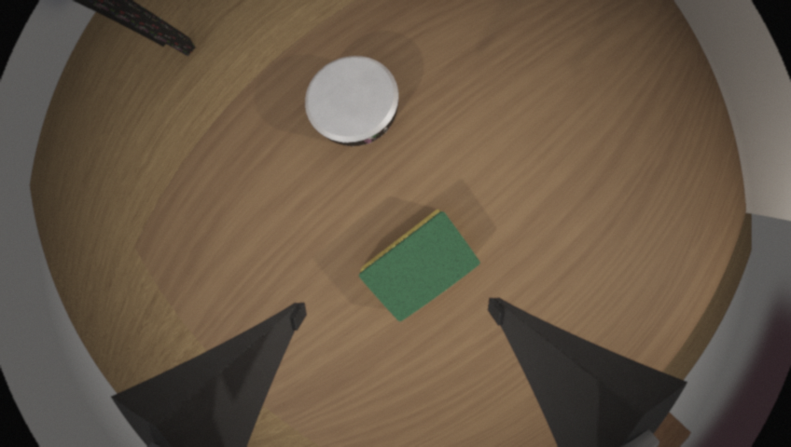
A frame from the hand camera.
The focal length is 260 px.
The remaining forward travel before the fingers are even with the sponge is 116mm.
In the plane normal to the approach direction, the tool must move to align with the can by 37mm left and 132mm up.
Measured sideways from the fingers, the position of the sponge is 22mm right.
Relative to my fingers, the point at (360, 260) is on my left.
